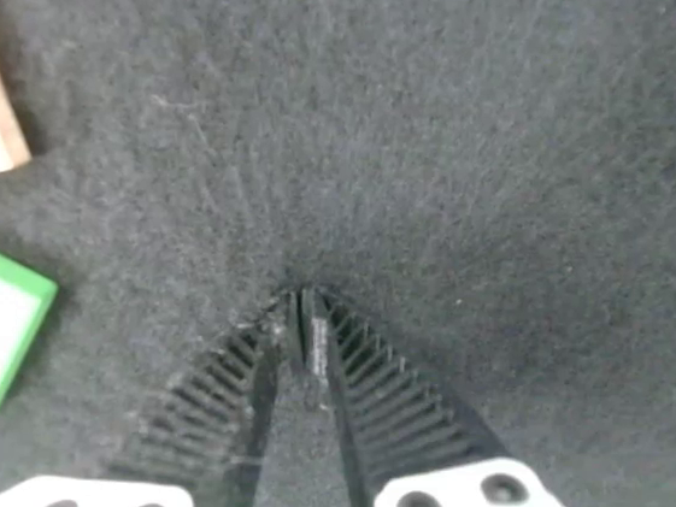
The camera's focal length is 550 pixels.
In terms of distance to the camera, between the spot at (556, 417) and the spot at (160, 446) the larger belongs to the spot at (556, 417).
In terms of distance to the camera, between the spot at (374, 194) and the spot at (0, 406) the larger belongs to the spot at (0, 406).
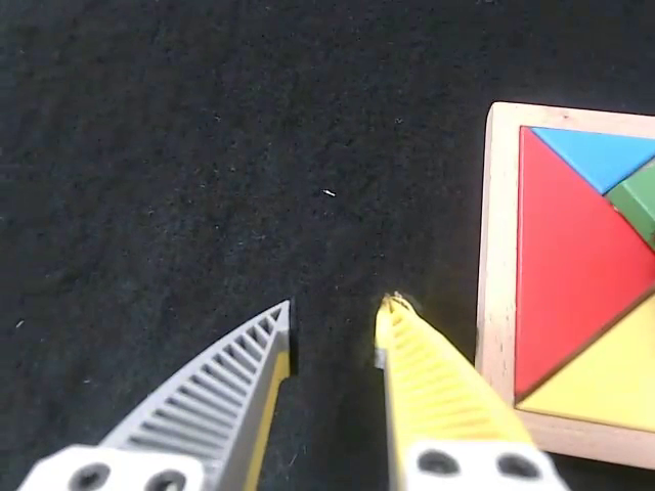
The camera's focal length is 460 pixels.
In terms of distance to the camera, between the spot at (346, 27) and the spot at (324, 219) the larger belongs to the spot at (346, 27).
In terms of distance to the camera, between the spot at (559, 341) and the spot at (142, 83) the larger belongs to the spot at (142, 83).
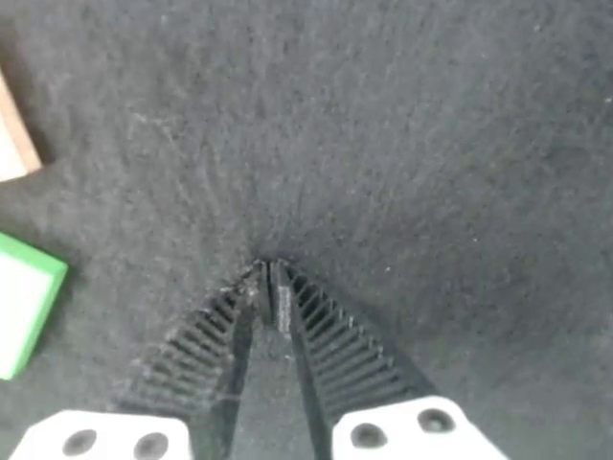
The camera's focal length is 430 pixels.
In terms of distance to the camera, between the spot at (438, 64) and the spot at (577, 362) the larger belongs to the spot at (577, 362).
